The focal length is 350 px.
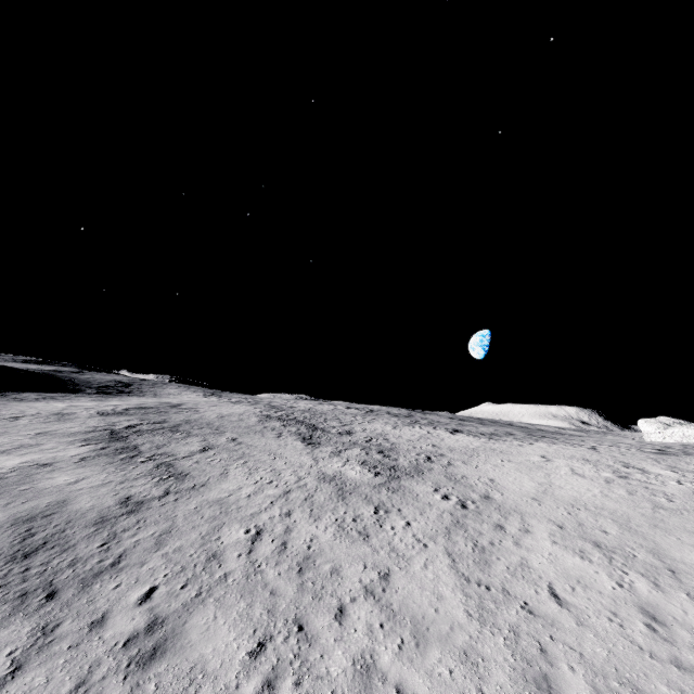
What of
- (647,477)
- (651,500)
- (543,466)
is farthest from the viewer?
(543,466)

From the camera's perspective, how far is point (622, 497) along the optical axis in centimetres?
1620

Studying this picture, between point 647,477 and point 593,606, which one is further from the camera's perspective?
point 647,477

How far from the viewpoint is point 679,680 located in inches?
272

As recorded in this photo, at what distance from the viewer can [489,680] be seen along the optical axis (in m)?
6.98

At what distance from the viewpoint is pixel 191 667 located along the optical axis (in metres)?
7.25

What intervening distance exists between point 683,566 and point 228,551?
14194 millimetres

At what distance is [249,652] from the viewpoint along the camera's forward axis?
25.1 ft

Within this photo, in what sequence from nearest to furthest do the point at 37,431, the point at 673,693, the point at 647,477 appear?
the point at 673,693, the point at 647,477, the point at 37,431

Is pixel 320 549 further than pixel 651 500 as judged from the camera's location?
No

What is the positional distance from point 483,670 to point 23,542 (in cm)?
1416

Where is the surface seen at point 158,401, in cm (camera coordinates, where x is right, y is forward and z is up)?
(-3131, 5775, -911)

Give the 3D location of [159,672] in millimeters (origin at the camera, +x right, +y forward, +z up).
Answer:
(-3835, 7113, -6680)

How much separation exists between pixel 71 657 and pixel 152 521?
20.3ft

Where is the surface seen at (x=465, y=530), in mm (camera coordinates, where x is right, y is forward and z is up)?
(4494, 13133, -6956)

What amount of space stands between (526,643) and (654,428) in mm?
67417

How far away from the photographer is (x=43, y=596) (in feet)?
29.9

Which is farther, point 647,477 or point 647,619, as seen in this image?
point 647,477

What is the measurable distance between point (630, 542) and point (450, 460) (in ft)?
39.8

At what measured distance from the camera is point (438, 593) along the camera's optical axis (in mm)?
9586

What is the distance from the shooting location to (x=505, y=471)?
2100 centimetres

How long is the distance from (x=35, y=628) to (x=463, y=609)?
407 inches

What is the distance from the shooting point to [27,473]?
1722 centimetres
